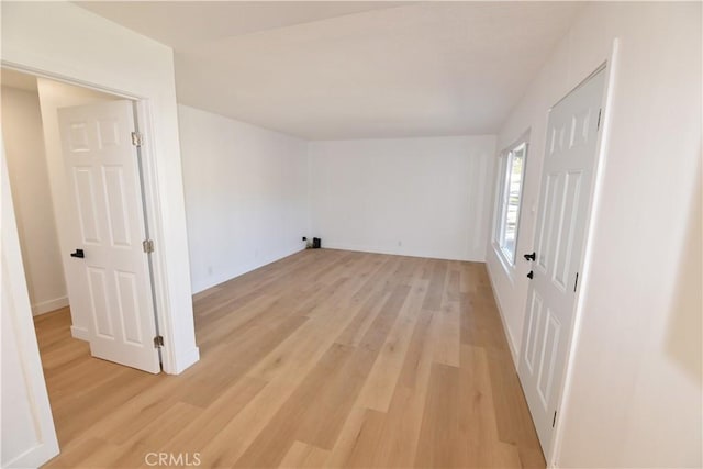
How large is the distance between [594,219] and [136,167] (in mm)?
2731

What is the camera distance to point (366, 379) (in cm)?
237

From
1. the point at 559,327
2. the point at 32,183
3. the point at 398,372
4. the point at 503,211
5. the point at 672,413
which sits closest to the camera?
the point at 672,413

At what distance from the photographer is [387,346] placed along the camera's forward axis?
2857 mm

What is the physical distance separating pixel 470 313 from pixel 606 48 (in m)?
2.96

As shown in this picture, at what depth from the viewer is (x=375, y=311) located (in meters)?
3.64

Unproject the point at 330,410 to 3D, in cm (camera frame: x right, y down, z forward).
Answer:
(-15, 121, 204)

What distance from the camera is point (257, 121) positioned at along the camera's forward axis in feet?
15.3

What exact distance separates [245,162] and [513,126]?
399 cm

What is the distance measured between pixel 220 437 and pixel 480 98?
3703 millimetres

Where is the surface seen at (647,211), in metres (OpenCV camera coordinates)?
(0.95, -0.07, 0.95)

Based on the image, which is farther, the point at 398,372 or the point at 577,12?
the point at 398,372

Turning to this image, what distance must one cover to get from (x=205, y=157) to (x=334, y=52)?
9.45 feet

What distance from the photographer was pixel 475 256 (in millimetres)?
6004

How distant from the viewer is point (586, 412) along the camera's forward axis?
1.30 metres

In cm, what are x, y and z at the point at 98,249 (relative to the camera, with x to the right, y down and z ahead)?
(-199, 12, 233)

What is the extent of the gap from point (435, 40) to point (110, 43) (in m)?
1.98

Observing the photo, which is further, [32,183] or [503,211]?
[503,211]

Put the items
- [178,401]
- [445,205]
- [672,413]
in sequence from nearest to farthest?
[672,413] < [178,401] < [445,205]

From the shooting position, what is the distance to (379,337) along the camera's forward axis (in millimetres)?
3020

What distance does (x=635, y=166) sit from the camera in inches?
40.9

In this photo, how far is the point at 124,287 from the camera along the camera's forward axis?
90.9 inches

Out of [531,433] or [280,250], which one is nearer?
[531,433]
